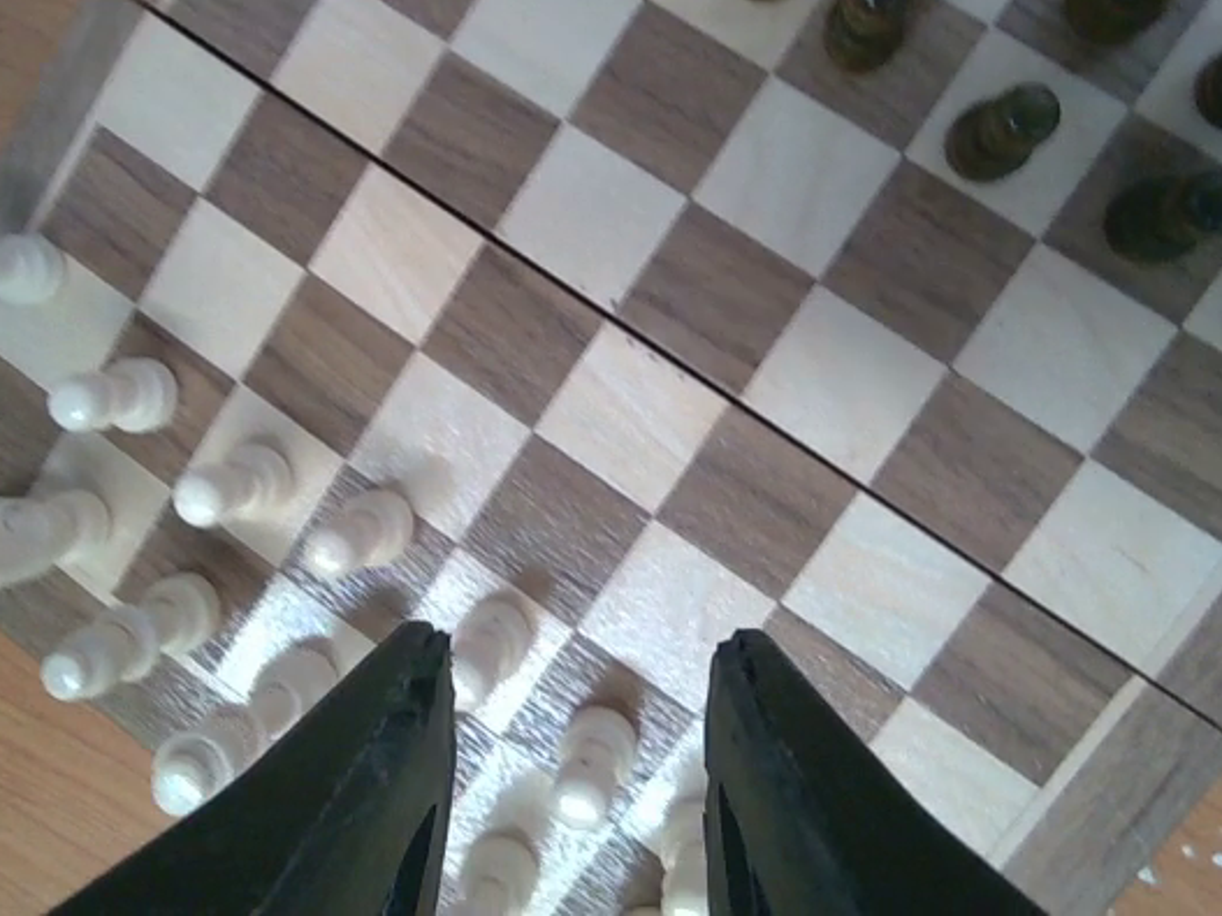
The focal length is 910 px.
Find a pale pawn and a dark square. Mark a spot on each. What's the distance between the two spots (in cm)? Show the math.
Pale pawn: pixel (17, 267), depth ≈ 19.8 cm
Dark square: pixel (926, 265), depth ≈ 17.7 cm
Difference across the image ≈ 19.2 cm
Depth difference = 19.8 - 17.7 = 2.1 cm
Straight-line distance = sqrt(difference across the image^2 + depth difference^2) = sqrt(19.2^2 + 2.1^2) = 19.3 cm
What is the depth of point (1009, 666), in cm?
17.6
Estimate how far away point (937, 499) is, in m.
0.178
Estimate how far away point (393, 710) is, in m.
0.070
